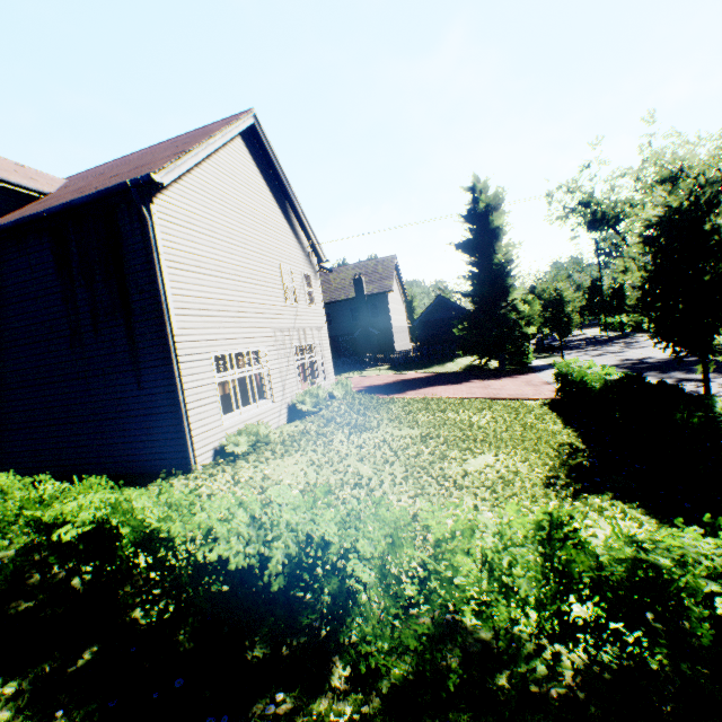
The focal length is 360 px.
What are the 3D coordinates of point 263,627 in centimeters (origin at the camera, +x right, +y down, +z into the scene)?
(-106, 290, 393)

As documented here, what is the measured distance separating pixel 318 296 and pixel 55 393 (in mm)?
10971

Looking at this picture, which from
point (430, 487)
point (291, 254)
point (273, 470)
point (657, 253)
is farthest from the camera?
point (291, 254)

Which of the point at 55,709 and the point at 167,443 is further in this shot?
the point at 167,443

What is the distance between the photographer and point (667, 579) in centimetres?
287

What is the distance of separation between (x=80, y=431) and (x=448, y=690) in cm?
1064

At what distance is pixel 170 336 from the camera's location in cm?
862

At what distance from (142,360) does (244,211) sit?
20.6 feet

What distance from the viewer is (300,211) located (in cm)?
1605

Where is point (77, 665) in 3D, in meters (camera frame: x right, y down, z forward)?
(-3.05, 3.27, 3.89)

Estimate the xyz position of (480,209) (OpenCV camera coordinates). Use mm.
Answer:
(8618, -10987, 26141)

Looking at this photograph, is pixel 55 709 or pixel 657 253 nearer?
pixel 55 709

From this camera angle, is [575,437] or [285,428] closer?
[575,437]

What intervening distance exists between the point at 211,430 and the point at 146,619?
5.27 m

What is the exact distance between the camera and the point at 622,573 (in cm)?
291

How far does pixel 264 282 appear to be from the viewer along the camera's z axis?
13047 mm

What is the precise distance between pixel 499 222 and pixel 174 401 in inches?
953

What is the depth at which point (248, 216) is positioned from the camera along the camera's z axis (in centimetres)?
1260

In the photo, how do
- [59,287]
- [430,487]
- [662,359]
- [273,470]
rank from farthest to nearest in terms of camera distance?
[662,359]
[59,287]
[273,470]
[430,487]

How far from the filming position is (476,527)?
414 cm

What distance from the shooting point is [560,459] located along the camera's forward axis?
906 cm

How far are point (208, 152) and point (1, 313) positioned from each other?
24.2 feet

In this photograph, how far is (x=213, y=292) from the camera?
1027 cm
